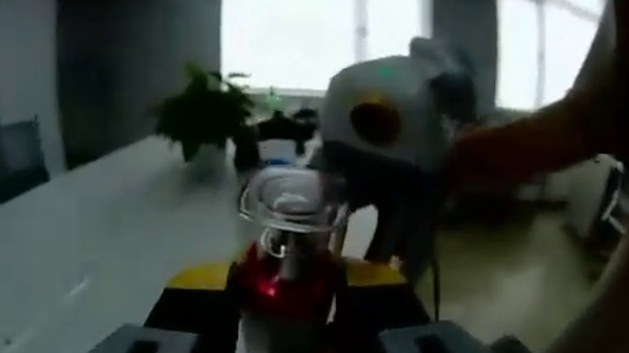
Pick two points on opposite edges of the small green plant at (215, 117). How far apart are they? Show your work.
True size ≈ 23.6 cm
Edge pixels: (181, 92), (237, 134)
Size in pixels = √((237 − 181)² + (134 − 92)²) = 70 px
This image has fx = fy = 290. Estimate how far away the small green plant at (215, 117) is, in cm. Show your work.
Distance = focal length × true size ÷ size in pixels = 290 × 23.6 ÷ 70 = 97.8 cm
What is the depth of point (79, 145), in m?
2.81
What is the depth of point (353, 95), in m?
0.13
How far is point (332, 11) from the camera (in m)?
2.04
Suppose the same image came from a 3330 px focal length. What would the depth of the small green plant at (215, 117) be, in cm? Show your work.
Distance = focal length × true size ÷ size in pixels = 3330 × 23.6 ÷ 70 = 1122.7 cm
